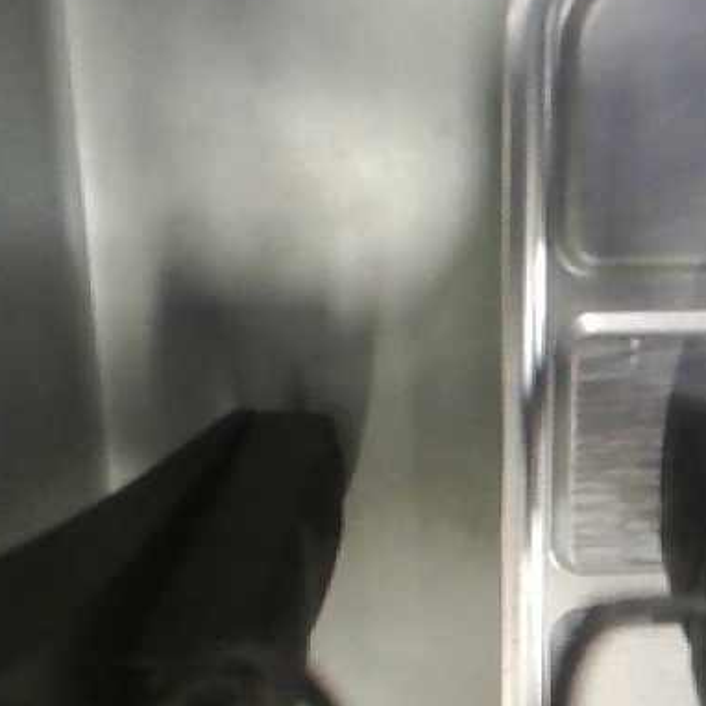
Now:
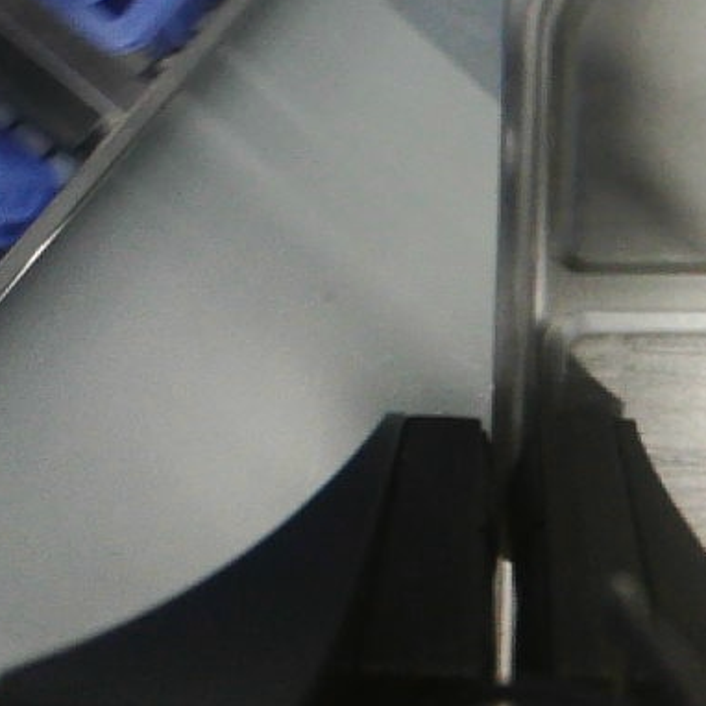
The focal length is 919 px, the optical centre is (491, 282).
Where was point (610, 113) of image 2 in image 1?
[617, 112]
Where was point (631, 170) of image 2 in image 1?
[639, 170]
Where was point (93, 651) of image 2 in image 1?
on the gripper
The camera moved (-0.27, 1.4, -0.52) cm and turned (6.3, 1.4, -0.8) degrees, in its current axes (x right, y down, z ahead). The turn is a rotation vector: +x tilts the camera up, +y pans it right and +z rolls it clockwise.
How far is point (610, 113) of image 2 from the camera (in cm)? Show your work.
Same point in image 1: (617, 112)
Lens distortion: small
Without the rotation = (617, 112) rotated by (-6.3, -1.4, 0.8) degrees = (594, 217)
Shift in y = 217 - 113 = 104 px
Pixels from centre = 217 - 282 = -65 px
Depth = (focal length × move down - pixels from centre × move ahead) / shift = (919 × 1.4 - (-65) × (-0.52)) / 104 = (1286.6 - 33.8) / 104 = 1252.8 / 104 = 12.0 cm
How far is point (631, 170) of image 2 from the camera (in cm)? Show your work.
Same point in image 1: (639, 170)
Lens distortion: small
Without the rotation = (639, 170) rotated by (-6.3, -1.4, 0.8) degrees = (616, 274)
Shift in y = 274 - 170 = 104 px
Pixels from centre = 274 - 282 = -8 px
Depth = (focal length × move down - pixels from centre × move ahead) / shift = (919 × 1.4 - (-8) × (-0.52)) / 104 = (1286.6 - 4.16) / 104 = 1282.44 / 104 = 12.3 cm
